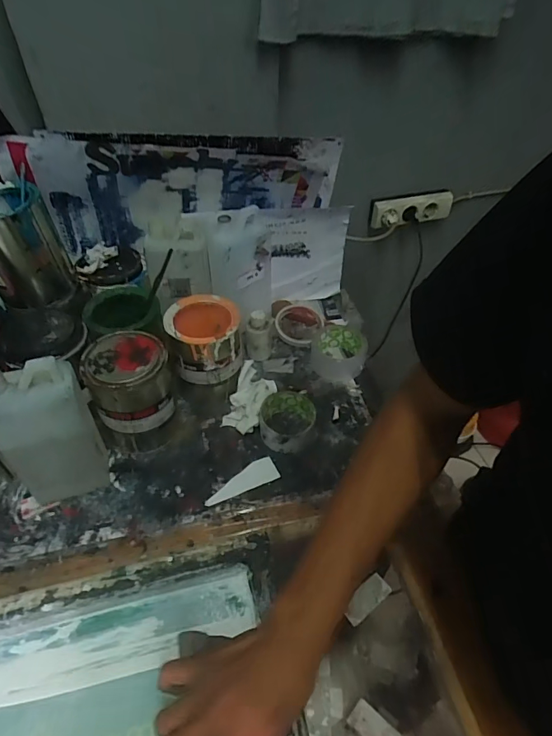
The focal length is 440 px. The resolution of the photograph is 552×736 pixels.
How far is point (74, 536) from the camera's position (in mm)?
556

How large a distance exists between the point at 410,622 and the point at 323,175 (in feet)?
2.020

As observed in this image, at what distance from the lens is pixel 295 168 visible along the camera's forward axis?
0.664m

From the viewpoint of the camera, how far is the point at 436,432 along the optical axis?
0.403 meters

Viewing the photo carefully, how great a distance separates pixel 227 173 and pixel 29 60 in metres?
0.292

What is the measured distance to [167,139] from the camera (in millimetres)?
629

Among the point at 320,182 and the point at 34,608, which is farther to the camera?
the point at 320,182

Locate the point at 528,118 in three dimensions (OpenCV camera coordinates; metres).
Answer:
(0.574, -0.568, 1.004)

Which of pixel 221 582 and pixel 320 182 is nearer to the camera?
pixel 221 582

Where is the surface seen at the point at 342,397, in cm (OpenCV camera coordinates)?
(10.9, 4.8, 72.2)

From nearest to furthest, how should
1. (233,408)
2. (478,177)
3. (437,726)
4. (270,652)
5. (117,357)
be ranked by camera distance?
(270,652), (437,726), (117,357), (233,408), (478,177)

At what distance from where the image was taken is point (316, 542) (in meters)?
0.377

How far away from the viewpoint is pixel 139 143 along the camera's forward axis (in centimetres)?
59.5

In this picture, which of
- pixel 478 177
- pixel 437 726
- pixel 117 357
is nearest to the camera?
pixel 437 726

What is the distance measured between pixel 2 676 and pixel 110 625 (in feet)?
0.358

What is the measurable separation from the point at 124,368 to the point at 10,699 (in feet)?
1.175

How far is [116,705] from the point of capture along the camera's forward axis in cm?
42.9

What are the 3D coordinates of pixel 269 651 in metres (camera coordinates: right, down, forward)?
(-0.005, 0.220, 0.343)

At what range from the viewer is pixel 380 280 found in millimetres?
1141

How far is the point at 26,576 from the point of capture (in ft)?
1.731

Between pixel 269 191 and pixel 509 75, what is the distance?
1.972 feet

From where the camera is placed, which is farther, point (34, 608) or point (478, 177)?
point (478, 177)

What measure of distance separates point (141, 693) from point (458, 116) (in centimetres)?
107.9
